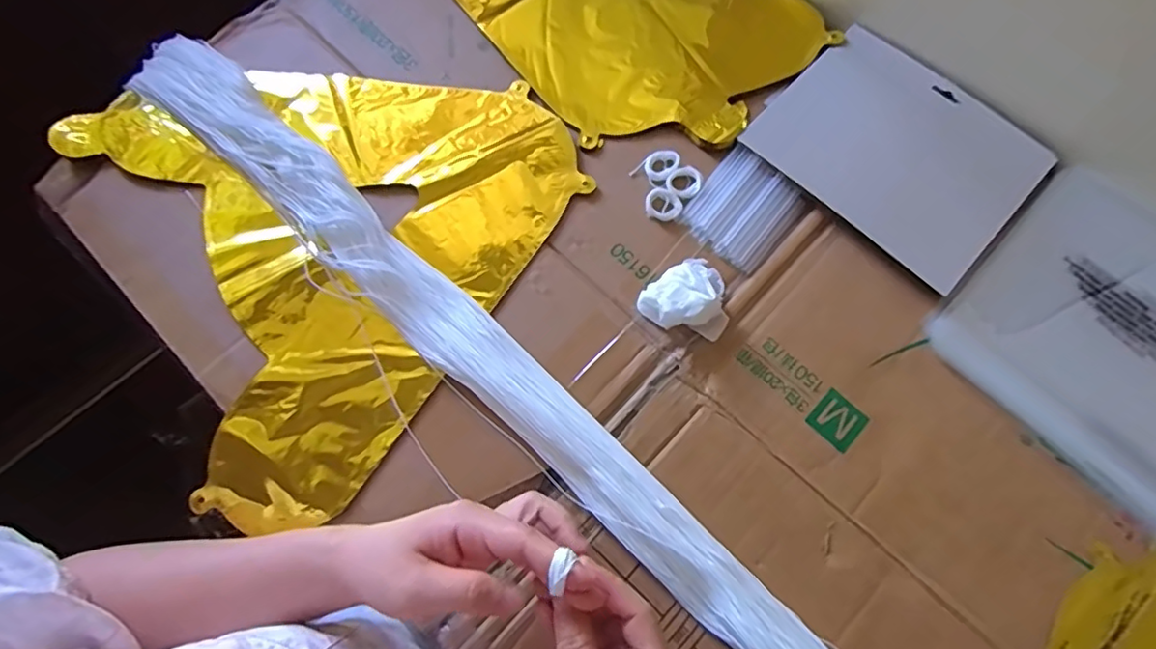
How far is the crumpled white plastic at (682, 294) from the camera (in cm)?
43.3
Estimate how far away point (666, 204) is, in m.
0.465
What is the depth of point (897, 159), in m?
0.471
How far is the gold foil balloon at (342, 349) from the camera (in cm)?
45.8
